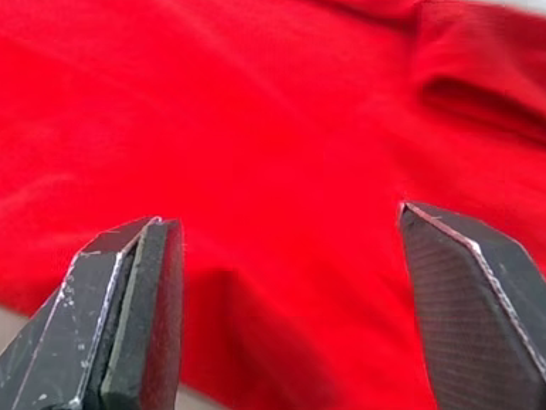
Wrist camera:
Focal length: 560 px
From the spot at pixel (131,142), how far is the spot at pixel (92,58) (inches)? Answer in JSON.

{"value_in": 1.6}

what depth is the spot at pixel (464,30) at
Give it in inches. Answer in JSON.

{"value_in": 8.2}

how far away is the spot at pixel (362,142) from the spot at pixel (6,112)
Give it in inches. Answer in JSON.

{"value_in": 4.4}

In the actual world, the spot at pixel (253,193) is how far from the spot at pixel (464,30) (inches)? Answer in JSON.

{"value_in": 4.2}

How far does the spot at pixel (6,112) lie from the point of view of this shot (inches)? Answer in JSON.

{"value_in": 6.3}

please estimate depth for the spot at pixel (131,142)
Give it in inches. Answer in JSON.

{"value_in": 6.4}

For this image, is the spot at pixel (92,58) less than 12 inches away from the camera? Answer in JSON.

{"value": true}

